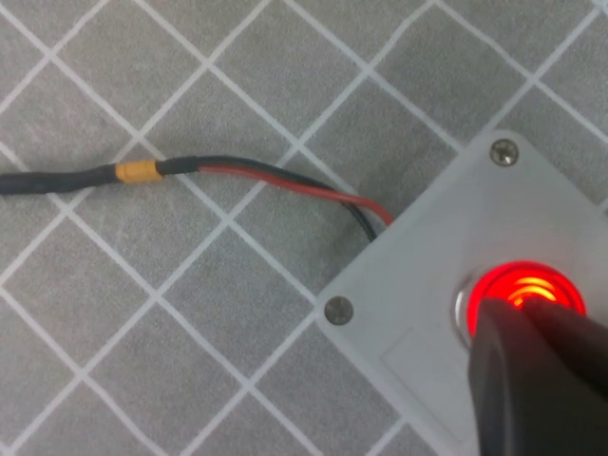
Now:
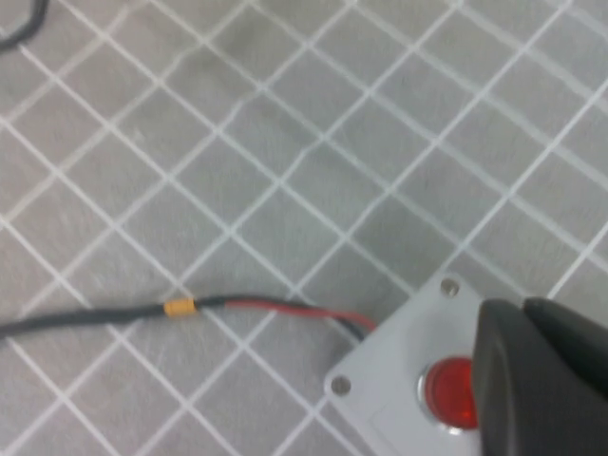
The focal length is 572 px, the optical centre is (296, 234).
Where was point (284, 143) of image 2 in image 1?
out of view
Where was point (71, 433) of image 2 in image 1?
[9, 329]
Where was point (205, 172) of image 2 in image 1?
out of view
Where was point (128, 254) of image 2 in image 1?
[69, 96]
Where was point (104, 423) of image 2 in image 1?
[50, 317]
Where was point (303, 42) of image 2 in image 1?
out of view
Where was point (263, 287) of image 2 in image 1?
[254, 141]
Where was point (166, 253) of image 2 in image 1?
[121, 94]
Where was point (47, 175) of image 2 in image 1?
out of view
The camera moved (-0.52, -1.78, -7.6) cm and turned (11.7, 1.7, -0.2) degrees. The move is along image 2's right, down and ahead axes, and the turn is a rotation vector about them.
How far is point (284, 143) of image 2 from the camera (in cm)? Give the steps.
In image 1: out of view, so can't triangulate
Depth by eye ≈ 31.2 cm
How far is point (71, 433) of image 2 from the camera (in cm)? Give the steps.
In image 1: (9, 329)
Lens distortion: small
Without the rotation = (9, 329) rotated by (-11.7, -1.7, 0.2) degrees = (-31, 457)
Parallax in x = -31 - 71 = -102 px
Pixels from centre = -31 - 296 = -327 px
Depth = (focal length * move right - pixels from centre * move ahead) / parallax = (572 * (-0.52) - (-327) * (-7.6)) / (-102) = (-297.44 - 2485.2) / (-102) = -2782.64 / (-102) = 27.3 cm
